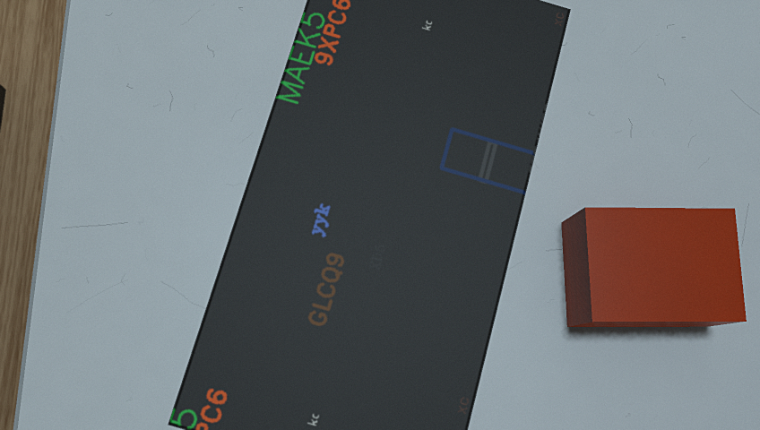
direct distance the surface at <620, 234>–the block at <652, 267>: 0.5 inches
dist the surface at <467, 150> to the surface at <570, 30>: 4.6 inches
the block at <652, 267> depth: 9.5 inches
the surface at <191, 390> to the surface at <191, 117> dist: 4.7 inches
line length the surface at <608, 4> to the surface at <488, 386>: 5.6 inches
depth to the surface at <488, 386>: 10.0 inches
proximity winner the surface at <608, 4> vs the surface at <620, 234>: The surface at <620, 234>
